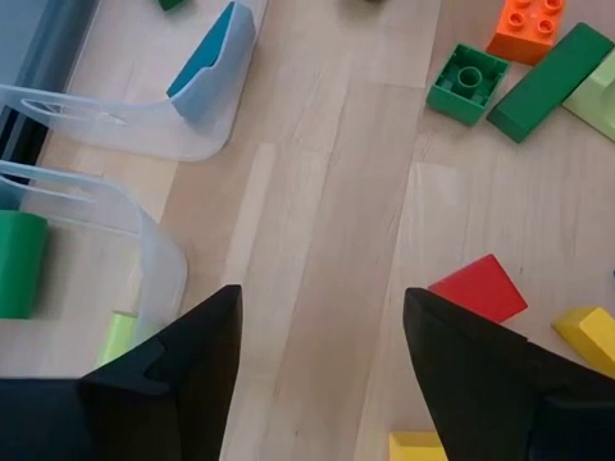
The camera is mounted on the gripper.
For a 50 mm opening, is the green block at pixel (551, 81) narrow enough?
yes
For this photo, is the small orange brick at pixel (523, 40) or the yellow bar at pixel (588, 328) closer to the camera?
the yellow bar
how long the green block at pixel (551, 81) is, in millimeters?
about 77 mm
